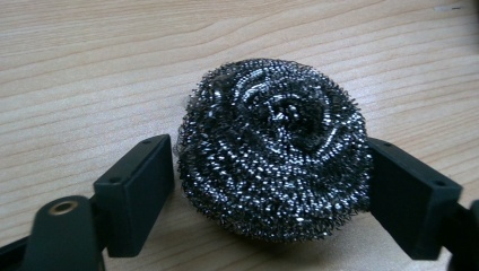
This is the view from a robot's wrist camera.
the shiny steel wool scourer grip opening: 6.0 cm
